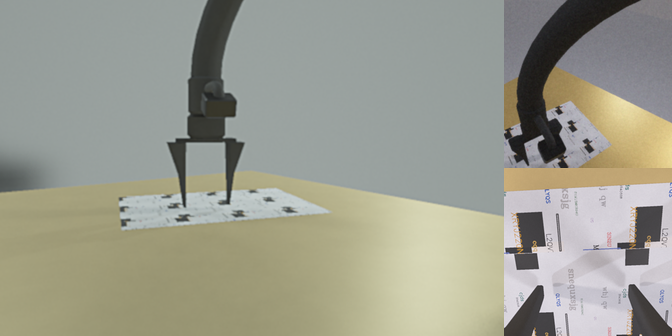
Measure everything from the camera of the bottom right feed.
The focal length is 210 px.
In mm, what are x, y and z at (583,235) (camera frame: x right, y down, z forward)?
(-3, -12, 144)

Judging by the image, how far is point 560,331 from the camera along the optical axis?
17.1cm

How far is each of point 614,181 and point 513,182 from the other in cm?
6.5

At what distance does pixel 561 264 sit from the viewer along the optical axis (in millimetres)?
151

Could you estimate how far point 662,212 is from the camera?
139mm

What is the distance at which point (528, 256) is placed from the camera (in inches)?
5.84

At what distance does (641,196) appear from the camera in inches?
5.33

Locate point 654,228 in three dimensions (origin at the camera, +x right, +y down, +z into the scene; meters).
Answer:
(0.045, -0.016, 0.143)

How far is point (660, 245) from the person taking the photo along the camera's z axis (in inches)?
5.79

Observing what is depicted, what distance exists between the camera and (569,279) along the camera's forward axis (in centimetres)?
15.5

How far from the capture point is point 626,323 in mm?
170

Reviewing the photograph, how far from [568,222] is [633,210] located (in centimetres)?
4.4

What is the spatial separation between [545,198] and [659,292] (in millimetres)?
109

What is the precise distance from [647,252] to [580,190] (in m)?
0.063

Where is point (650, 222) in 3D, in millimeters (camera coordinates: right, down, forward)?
(42, -20, 141)

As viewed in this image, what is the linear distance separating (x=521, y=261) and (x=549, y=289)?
0.031m

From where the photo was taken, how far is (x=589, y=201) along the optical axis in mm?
136
